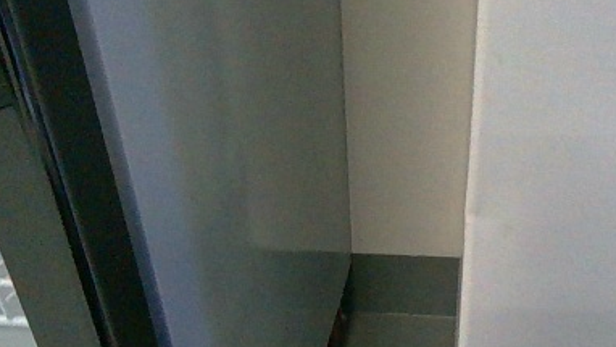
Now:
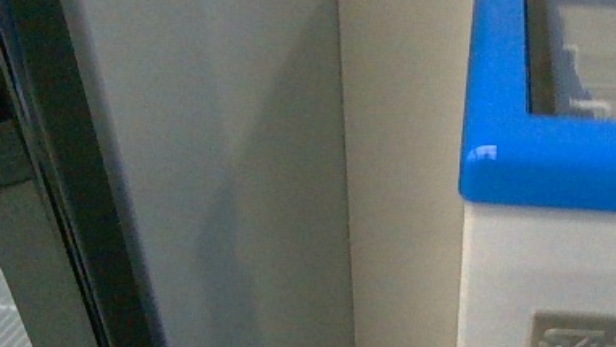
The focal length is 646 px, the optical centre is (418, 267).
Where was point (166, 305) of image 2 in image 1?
[165, 284]
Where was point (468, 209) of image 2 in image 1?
moved
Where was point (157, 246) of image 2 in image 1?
[154, 223]
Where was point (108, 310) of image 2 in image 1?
[106, 288]
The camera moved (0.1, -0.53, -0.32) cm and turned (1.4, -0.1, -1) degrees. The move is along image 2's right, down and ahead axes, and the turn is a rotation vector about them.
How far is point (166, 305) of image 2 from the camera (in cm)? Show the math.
In image 1: (165, 284)
Lens distortion: small
With the camera's turn undone = (165, 284) rotated by (-1.4, 0.1, 1) degrees = (166, 295)
Shift in y = 295 − 305 = -10 px
Pixels from centre = 295 − 267 = 28 px
Depth = (focal length × move down − pixels from centre × move ahead) / shift = (646 × (-0.53) − 28 × (-0.32)) / (-10) = (-342.38 − (-8.96)) / (-10) = -333.42 / (-10) = 33.3 cm
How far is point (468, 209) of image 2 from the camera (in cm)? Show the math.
In image 1: it moved, so can't triangulate
Depth by eye ≈ 23.6 cm
